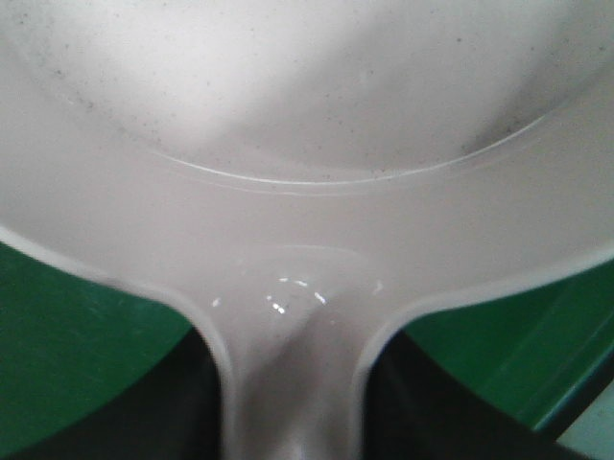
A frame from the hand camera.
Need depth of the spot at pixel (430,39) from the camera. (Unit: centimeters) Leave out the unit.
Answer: 12.7
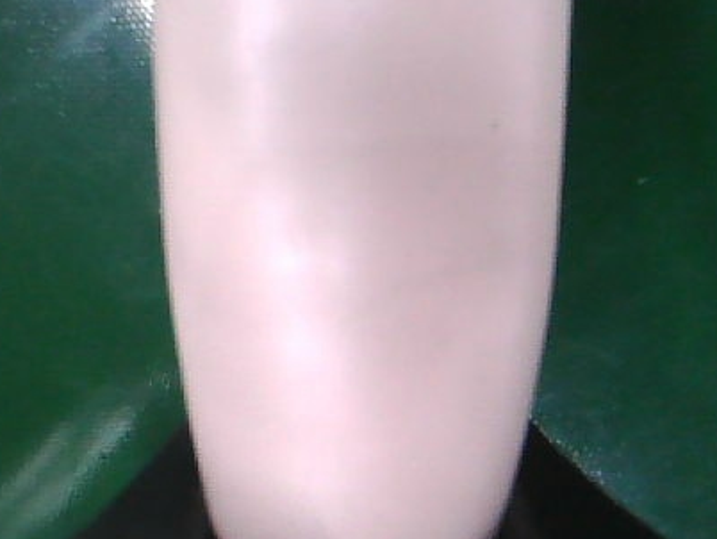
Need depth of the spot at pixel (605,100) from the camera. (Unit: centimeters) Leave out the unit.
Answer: 14.3
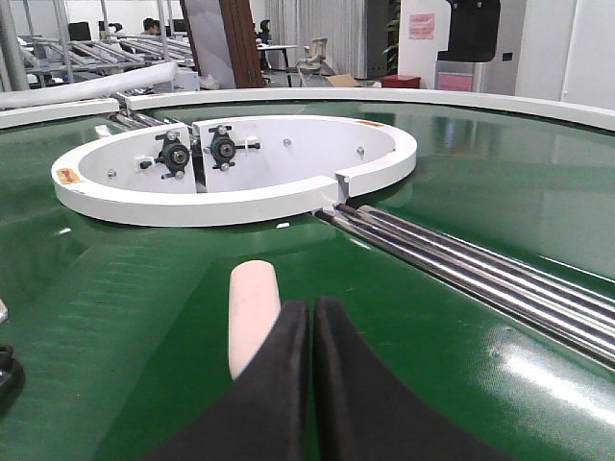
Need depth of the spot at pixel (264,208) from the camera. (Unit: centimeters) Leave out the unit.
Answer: 62.2
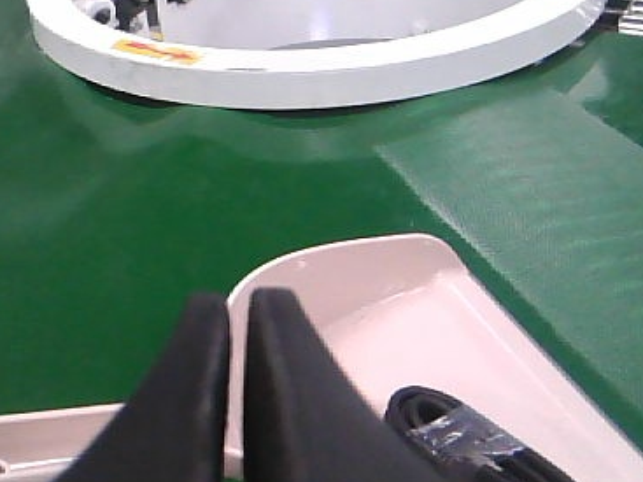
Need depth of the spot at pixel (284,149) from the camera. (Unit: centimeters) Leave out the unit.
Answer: 59.9
